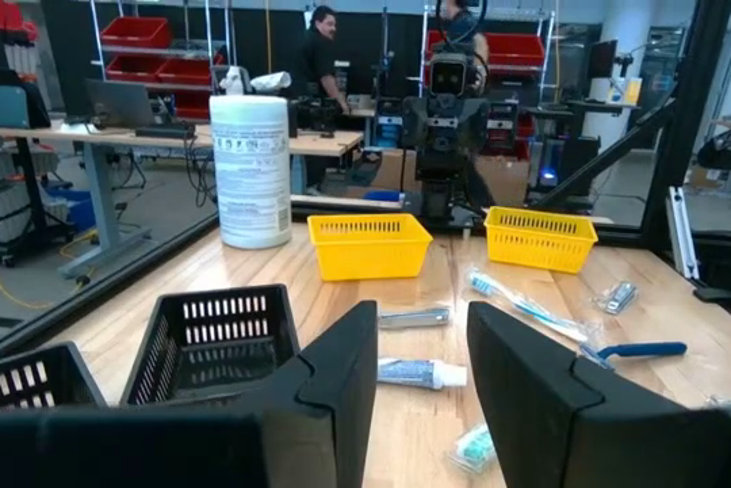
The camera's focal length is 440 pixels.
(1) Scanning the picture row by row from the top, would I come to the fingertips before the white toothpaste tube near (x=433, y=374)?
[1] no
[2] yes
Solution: [2]
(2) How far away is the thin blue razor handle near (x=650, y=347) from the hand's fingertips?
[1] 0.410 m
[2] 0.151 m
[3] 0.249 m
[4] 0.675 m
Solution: [1]
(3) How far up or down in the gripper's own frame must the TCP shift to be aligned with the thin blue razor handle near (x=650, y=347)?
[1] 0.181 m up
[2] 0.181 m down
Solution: [2]
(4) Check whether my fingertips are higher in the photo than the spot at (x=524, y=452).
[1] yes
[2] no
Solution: [1]
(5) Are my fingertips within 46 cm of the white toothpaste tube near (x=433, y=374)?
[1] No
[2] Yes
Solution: [2]
